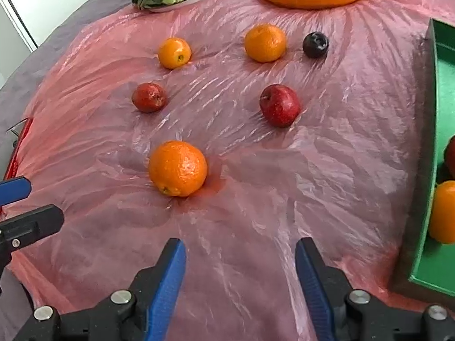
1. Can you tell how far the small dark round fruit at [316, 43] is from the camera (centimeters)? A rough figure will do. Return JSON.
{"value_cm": 24}
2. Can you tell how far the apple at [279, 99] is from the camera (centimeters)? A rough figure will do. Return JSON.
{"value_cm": 21}
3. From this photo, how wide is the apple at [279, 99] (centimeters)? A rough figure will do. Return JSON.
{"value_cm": 3}
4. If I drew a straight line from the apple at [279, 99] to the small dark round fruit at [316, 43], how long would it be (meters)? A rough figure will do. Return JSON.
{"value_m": 0.09}
